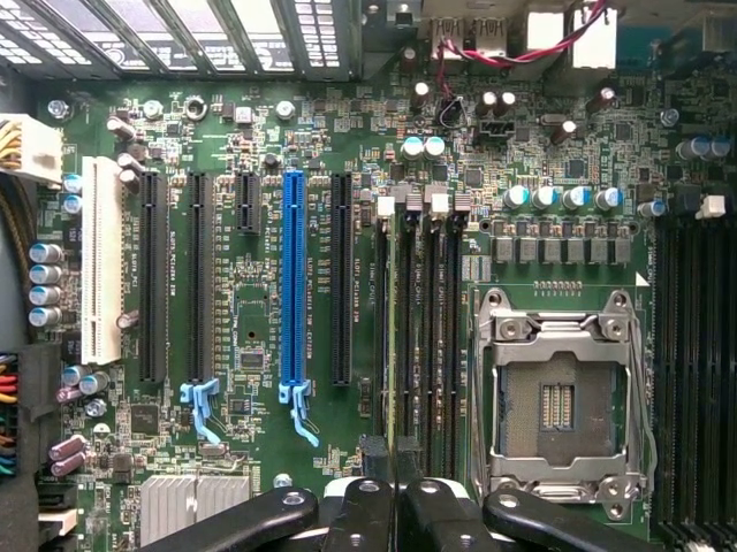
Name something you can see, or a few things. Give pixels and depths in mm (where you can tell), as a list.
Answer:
- ram [392, 345]
- processor socket [554, 390]: 198 mm

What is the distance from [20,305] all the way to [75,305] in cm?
2.3

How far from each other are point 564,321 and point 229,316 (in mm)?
147

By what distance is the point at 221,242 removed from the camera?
19.9 centimetres

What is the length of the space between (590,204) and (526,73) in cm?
6.3

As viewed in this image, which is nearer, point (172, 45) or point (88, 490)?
point (172, 45)

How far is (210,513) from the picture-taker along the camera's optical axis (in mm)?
192

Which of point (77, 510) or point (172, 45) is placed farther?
point (77, 510)

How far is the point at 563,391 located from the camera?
198mm

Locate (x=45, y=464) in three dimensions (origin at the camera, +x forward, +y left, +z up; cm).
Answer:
(18.9, 13.6, -7.7)

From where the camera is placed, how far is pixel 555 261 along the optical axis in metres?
0.197

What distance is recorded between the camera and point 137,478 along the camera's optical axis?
0.653 ft

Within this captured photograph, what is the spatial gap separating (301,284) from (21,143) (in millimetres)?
122

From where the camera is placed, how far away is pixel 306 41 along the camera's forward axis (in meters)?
0.166

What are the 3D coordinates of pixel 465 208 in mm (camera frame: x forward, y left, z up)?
(181, -39, 29)

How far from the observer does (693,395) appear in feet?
0.651

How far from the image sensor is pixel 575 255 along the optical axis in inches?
7.68
